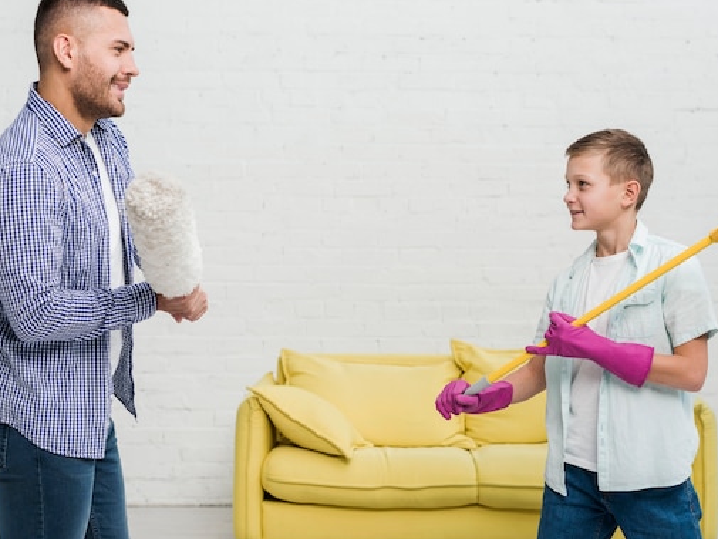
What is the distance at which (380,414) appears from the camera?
13.2 feet

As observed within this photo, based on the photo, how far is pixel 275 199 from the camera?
15.5 ft

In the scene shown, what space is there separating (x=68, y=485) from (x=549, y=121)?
3.36m

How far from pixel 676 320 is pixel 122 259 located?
1.10 metres

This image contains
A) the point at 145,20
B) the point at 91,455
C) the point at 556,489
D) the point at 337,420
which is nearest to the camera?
the point at 91,455

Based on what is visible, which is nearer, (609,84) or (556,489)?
(556,489)

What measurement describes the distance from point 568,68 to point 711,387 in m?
1.58

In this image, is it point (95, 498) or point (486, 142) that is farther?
point (486, 142)

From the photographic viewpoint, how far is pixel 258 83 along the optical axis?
15.4ft

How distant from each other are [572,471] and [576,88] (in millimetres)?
2857

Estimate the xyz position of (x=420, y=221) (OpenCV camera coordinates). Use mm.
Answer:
(272, -215, 4736)

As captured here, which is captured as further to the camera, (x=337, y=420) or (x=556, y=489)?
(x=337, y=420)

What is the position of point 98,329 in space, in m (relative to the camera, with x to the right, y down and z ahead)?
(-0.45, 0.10, 1.84)

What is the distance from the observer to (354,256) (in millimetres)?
4734

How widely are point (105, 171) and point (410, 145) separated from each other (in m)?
2.79

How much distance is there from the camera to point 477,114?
4.73m

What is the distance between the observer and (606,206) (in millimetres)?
2192

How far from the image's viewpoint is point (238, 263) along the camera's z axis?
473 cm

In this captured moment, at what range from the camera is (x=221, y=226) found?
186 inches

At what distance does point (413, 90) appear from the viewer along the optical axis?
472 cm

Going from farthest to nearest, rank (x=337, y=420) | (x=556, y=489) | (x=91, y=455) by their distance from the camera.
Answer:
(x=337, y=420)
(x=556, y=489)
(x=91, y=455)

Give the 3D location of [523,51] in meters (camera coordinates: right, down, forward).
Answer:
(0.73, -0.97, 4.72)

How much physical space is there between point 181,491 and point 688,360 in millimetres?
3131
